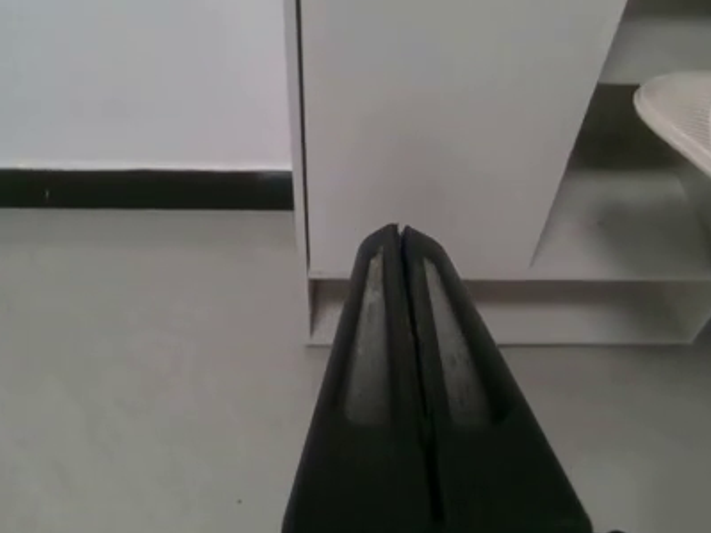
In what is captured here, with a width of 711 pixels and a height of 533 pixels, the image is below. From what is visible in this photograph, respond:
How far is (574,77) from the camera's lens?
0.515 meters

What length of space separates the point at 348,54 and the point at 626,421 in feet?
1.946

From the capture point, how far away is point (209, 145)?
2.885 ft

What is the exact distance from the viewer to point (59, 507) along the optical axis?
652mm

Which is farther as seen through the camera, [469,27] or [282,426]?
[282,426]

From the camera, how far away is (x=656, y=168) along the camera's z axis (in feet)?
2.747

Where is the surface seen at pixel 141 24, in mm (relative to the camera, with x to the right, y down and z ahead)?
(-277, -312, 745)

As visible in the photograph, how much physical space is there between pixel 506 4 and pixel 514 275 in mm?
335

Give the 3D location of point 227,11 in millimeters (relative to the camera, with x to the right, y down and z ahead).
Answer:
(-165, -324, 739)

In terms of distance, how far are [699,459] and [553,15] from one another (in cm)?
59.0

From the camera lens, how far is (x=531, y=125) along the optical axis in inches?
21.65

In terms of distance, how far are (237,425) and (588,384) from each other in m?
0.474

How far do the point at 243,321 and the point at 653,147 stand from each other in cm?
65.1

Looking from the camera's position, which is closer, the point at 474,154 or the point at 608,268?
the point at 474,154

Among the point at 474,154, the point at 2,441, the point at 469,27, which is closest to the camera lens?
the point at 469,27

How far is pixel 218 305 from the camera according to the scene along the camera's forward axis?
0.835 m

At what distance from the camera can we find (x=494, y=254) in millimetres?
679

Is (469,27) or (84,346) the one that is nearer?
(469,27)

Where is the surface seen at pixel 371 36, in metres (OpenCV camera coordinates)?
(0.012, -0.188, 0.476)

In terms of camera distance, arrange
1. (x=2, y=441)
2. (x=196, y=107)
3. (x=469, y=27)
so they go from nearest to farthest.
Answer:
1. (x=469, y=27)
2. (x=2, y=441)
3. (x=196, y=107)

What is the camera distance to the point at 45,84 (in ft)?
2.616

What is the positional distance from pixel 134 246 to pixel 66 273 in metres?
0.103

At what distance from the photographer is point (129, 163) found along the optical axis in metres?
0.892
